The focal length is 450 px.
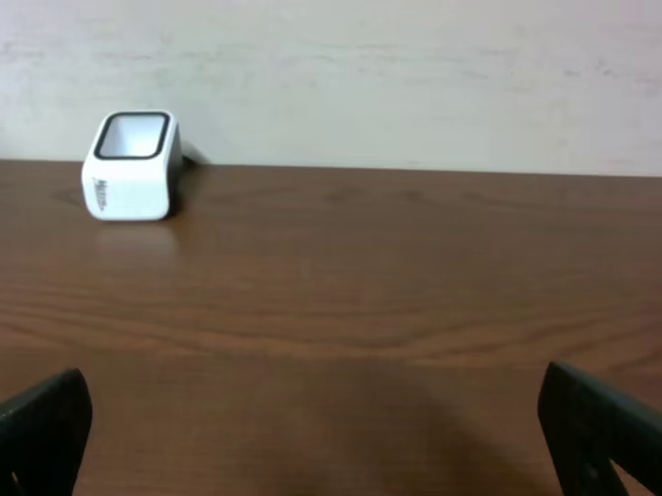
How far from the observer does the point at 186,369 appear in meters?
0.30

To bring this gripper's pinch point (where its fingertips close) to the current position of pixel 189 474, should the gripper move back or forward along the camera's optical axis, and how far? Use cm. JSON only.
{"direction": "forward", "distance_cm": 14.7}

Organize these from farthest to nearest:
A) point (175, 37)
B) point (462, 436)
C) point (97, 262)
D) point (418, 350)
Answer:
point (175, 37)
point (97, 262)
point (418, 350)
point (462, 436)

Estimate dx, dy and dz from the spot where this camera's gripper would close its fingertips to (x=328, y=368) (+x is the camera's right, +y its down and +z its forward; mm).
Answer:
(3, 49, 216)

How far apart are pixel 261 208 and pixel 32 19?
35.6cm

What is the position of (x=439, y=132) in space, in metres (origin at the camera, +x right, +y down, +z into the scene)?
(0.140, -0.150, 0.590)

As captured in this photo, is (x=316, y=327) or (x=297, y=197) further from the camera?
(x=297, y=197)

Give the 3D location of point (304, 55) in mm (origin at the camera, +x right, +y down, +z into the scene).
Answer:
(-33, -231, 533)

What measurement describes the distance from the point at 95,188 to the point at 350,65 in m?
0.32

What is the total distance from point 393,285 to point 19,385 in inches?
11.38

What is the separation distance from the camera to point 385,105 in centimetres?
56.8

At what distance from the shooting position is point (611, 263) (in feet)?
1.43

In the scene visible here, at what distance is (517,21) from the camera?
1.707 feet

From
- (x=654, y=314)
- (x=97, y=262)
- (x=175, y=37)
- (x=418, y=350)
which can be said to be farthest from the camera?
(x=175, y=37)

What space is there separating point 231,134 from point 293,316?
1.066 feet

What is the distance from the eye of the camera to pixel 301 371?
307 mm

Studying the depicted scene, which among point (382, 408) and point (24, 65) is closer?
point (382, 408)

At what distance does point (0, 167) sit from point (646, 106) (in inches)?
33.36

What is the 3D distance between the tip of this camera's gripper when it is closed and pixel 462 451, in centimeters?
20.3

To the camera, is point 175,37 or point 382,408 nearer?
point 382,408

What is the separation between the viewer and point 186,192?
1.754 ft

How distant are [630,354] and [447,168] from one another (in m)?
0.34

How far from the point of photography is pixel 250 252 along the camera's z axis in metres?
0.43

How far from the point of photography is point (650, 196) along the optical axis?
0.57m

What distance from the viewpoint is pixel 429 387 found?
0.30 meters

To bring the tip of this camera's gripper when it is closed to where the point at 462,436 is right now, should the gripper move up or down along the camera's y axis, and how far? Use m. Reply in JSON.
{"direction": "down", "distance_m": 0.077}

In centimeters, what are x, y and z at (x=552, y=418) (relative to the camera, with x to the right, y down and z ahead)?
(4.5, 3.5, 9.4)
